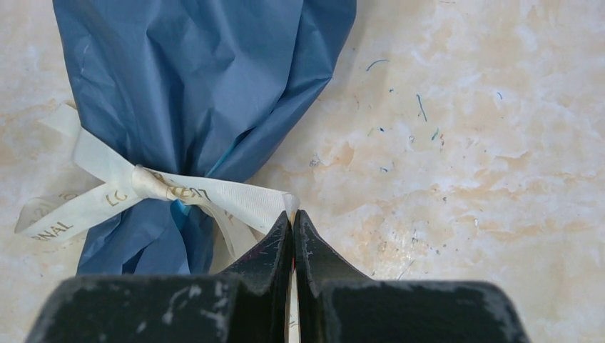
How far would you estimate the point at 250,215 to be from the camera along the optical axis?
6.66 inches

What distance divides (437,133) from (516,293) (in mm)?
140

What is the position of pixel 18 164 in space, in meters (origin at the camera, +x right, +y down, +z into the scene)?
(-0.258, -0.008, 0.277)

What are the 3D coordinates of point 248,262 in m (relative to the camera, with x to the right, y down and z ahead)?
(-0.015, 0.024, 0.084)

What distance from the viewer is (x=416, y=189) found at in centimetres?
25.3

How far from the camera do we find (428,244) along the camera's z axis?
0.247 meters

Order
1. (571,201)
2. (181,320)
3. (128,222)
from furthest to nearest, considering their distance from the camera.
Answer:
1. (571,201)
2. (128,222)
3. (181,320)

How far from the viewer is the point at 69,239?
26.6cm

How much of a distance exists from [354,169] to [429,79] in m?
0.101

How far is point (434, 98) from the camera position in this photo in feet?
0.856

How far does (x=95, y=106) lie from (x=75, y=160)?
0.043 m

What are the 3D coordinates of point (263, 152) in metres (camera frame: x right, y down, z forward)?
(-0.027, -0.015, 0.216)

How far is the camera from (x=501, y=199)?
0.248 metres

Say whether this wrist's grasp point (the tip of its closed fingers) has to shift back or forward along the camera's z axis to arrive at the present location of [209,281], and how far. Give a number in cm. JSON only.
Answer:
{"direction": "back", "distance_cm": 11.6}

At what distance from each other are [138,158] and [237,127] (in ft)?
0.251

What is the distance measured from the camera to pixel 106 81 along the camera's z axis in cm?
21.4

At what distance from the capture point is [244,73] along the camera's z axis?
0.197 m

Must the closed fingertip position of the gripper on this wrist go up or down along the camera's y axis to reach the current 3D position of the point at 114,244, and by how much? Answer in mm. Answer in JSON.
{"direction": "down", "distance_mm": 29}

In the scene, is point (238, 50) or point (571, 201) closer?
point (238, 50)

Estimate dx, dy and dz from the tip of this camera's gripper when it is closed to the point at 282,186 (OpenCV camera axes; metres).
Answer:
(-0.013, -0.010, 0.111)

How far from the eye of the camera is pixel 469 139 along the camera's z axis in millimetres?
255

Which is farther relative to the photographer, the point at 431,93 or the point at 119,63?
the point at 431,93

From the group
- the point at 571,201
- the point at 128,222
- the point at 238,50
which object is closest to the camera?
the point at 238,50

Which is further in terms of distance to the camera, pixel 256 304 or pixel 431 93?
pixel 431 93

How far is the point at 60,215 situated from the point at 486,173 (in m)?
0.330

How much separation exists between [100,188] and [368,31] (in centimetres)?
24.8

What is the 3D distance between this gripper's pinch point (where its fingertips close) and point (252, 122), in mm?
83
